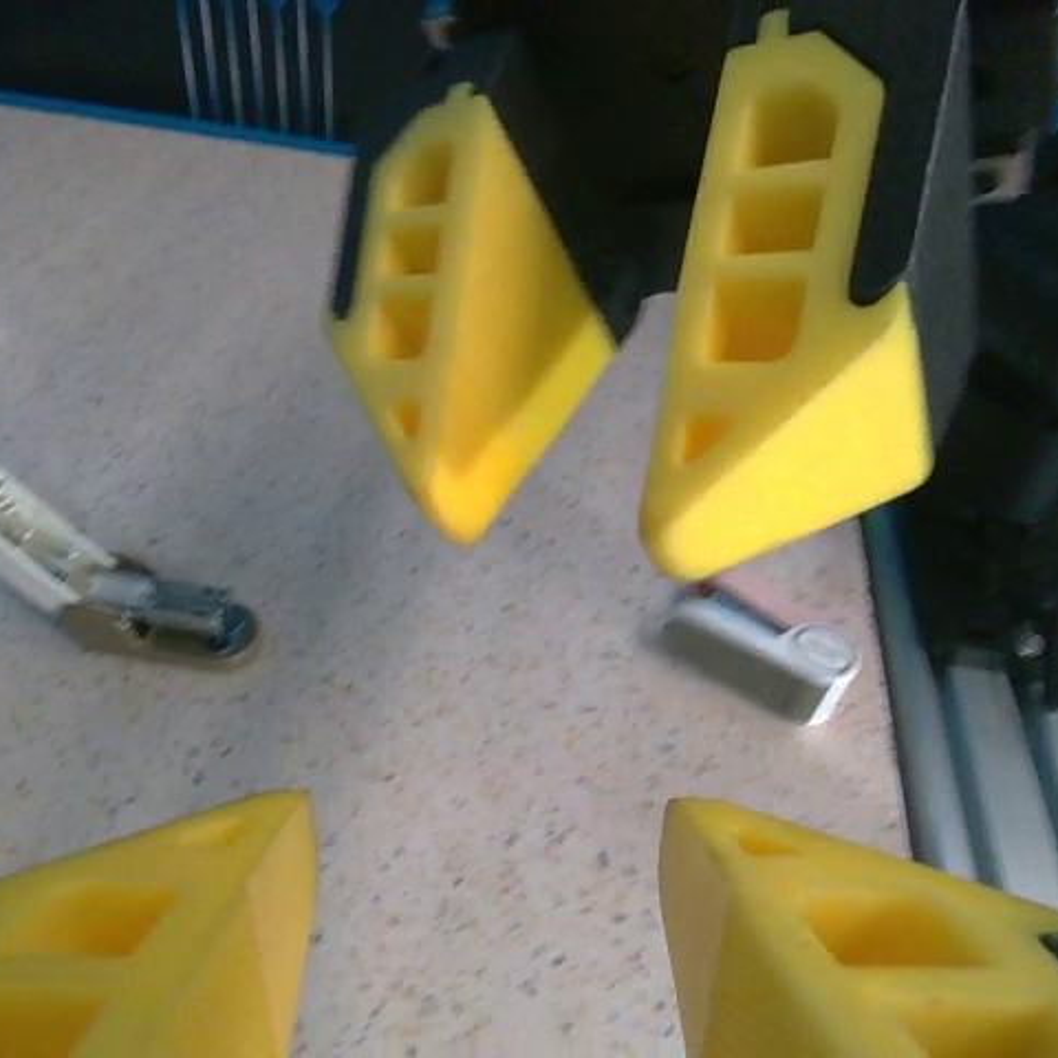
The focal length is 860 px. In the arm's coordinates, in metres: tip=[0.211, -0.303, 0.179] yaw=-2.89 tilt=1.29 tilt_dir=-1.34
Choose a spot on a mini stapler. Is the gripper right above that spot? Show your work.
Mini stapler: at (100, 585)
Spot straight below the gripper: below the picture
Error right in the picture: about -0.125 m
Error up in the picture: about 0.155 m
Picture right, in the arm's axes = (cos(yaw), sin(yaw)) = (cos(-2.89), sin(-2.89)) = (-0.969, -0.249)
Picture up, in the arm's axes = (-sin(yaw), cos(yaw)) = (0.249, -0.969)
Move = error right * picture right + error up * picture up = -0.125 * (-0.969, -0.249) + 0.155 * (0.249, -0.969) = (0.160, -0.119) m
Target = tip + move = (0.211, -0.303) + (0.160, -0.119) = (0.371, -0.422) m
Distance to move = sqrt(0.160^2 + (-0.119)^2) = 0.199 m
Lined up (within 0.02 m)? 0.199 >= 0.02, so no
